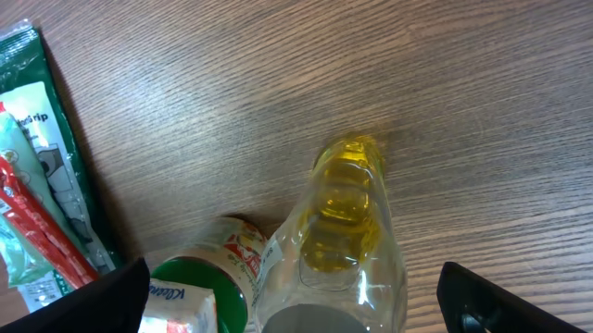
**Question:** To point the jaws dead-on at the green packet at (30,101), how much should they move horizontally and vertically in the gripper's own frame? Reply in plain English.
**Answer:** In the plane normal to the approach direction, the tool must move to align with the green packet at (30,101) by 0.205 metres left and 0.021 metres up.

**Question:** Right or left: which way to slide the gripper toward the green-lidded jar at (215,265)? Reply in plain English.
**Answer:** To center on the green-lidded jar at (215,265), the arm must translate left.

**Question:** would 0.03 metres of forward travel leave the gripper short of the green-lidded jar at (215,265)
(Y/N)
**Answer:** Y

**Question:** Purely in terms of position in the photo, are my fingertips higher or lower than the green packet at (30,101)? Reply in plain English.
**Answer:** The fingertips are lower in the photo.

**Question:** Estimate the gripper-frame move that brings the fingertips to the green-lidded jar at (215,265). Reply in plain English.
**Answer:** The hand-frame displacement from the fingertips to the green-lidded jar at (215,265) is 0.046 metres left, 0.054 metres down and 0.063 metres forward.

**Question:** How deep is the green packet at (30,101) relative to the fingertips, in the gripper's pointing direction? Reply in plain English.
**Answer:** Measured along the approach axis, the fingertips are short of the green packet at (30,101) by 0.158 metres.

